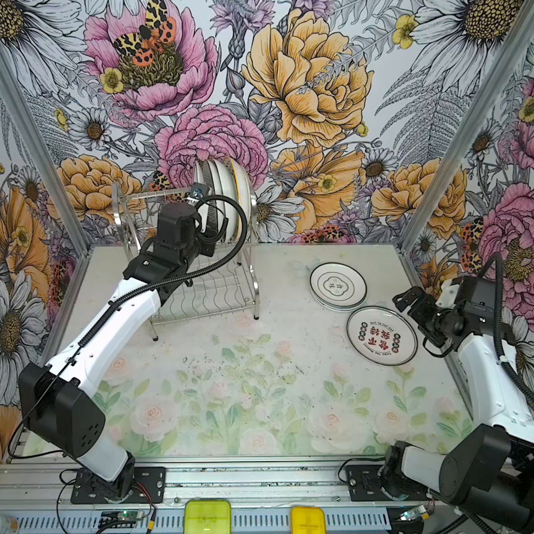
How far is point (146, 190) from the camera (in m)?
1.097
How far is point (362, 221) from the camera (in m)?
1.208
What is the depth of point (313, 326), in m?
1.028
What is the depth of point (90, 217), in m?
1.183
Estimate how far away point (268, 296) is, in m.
1.089
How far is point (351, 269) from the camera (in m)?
1.125
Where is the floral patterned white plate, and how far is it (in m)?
(376, 332), 1.008 m
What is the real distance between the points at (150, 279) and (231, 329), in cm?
53.4
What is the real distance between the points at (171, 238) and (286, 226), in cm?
72.8
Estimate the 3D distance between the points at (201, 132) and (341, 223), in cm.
58.4
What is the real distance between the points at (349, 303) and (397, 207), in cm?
39.2
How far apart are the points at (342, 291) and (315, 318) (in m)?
0.130
